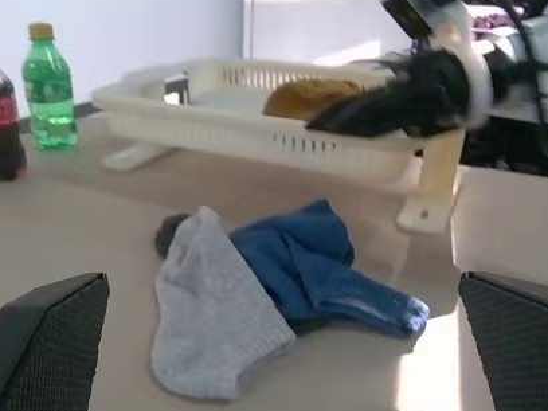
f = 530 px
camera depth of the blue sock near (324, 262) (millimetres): 380
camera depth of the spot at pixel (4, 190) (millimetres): 592
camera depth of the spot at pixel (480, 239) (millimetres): 516
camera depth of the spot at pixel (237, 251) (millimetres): 381
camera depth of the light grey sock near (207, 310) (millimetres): 359
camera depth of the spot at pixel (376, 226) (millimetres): 534
